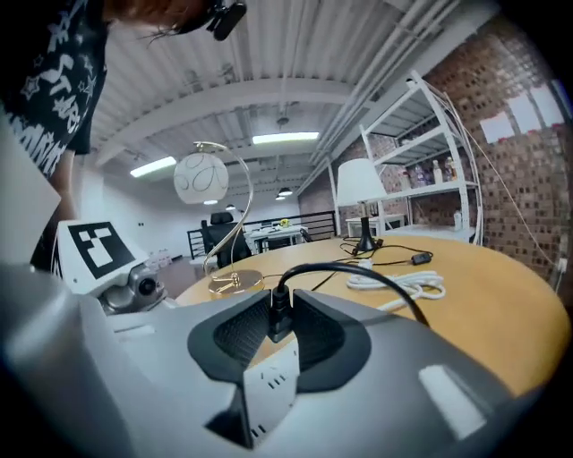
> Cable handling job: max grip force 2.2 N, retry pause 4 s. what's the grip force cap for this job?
2.2 N
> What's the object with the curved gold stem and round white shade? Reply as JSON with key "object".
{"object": "lamp"}
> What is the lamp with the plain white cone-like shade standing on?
the round wooden table
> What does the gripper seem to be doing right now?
It seems to be handling a black cable, perhaps to plug in or unplug a lamp.
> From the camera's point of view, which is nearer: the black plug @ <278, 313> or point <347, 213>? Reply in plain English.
It looks like the black plug @ <278, 313> is nearer.
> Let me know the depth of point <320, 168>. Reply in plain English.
Close to 3883 millimetres.
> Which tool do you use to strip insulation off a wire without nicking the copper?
wire strippers
